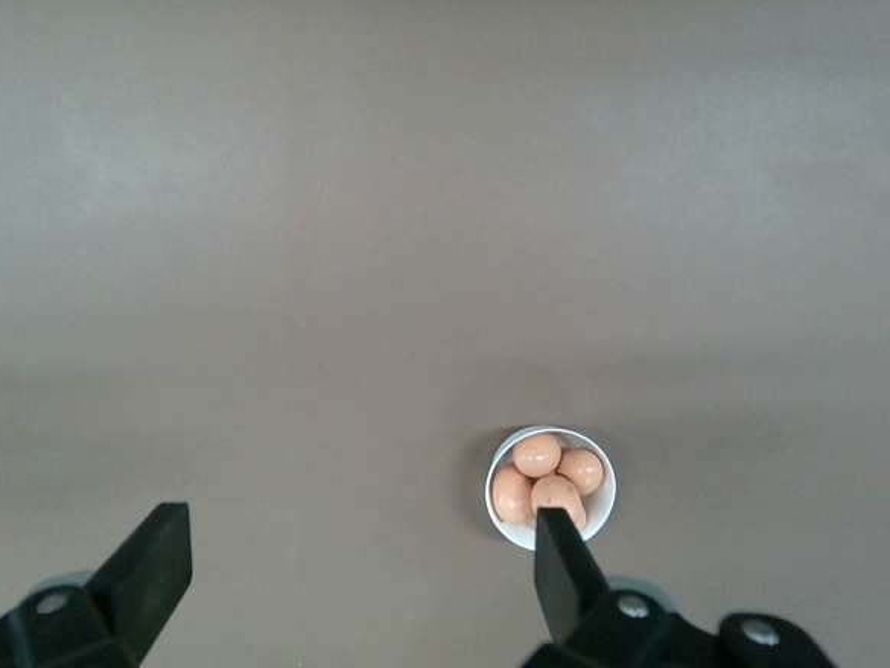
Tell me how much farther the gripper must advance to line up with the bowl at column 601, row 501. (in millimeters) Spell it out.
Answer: Three hundred sixty-two millimetres.
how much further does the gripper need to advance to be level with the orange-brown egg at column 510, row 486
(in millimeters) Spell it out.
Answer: Three hundred fifty-six millimetres.
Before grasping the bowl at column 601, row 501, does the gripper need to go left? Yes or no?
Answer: No.
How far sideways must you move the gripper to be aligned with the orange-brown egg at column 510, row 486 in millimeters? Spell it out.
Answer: One hundred nine millimetres right.
